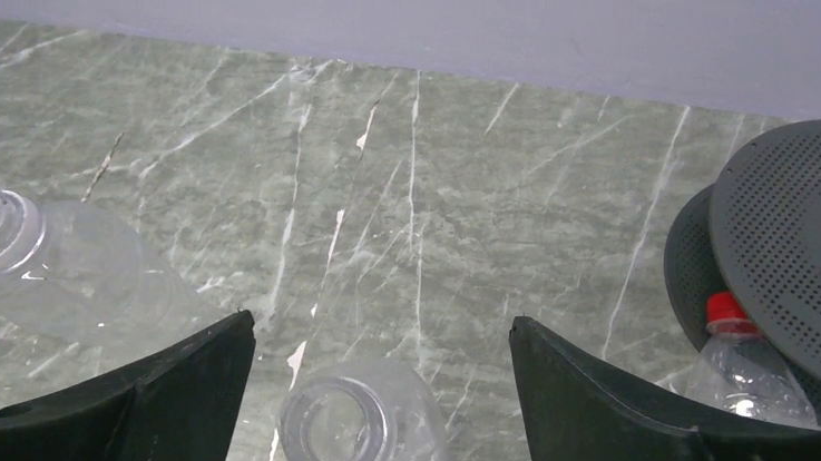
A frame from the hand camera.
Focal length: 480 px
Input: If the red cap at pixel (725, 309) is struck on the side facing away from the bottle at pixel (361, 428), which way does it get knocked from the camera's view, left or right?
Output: Left
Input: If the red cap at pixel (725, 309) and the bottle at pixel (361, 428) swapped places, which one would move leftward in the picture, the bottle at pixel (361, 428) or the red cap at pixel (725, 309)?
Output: The red cap
